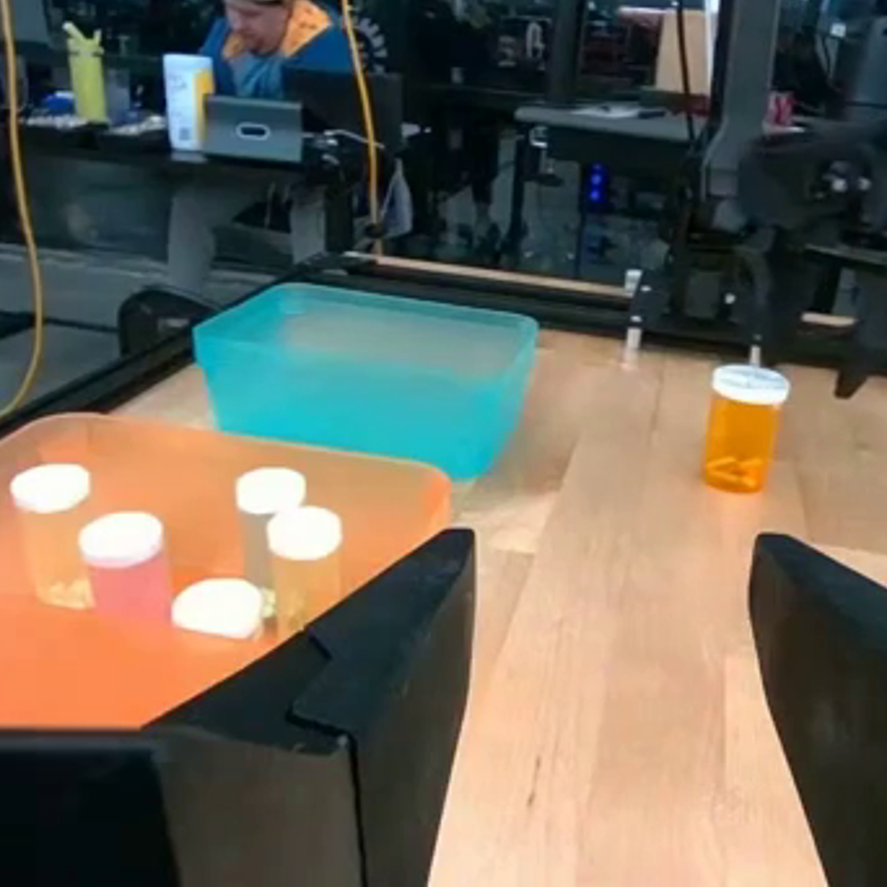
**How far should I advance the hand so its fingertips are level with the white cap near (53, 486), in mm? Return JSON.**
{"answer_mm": 197}

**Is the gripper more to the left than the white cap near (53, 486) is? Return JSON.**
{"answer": false}

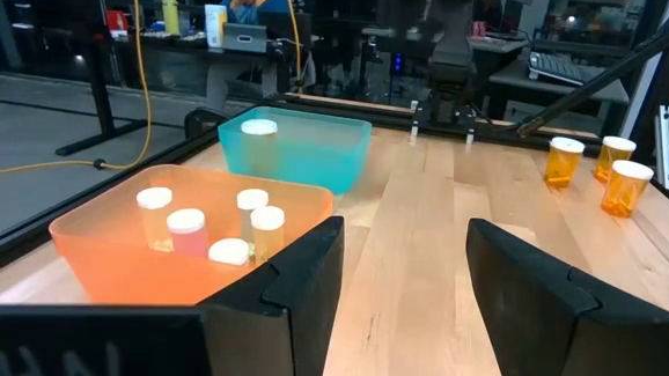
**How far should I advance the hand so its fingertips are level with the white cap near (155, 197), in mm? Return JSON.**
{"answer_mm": 196}

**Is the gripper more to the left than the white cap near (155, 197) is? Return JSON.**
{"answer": false}

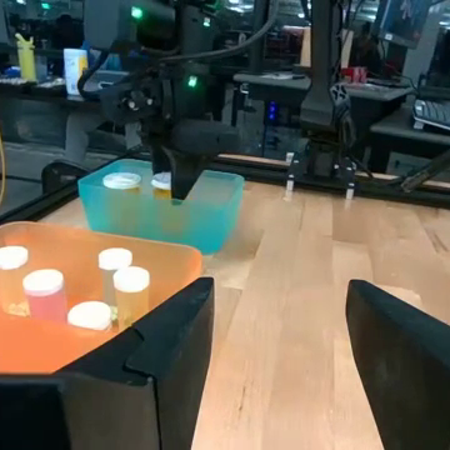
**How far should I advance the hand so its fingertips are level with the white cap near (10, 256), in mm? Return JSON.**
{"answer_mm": 196}

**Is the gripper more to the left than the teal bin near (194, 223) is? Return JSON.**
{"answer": false}

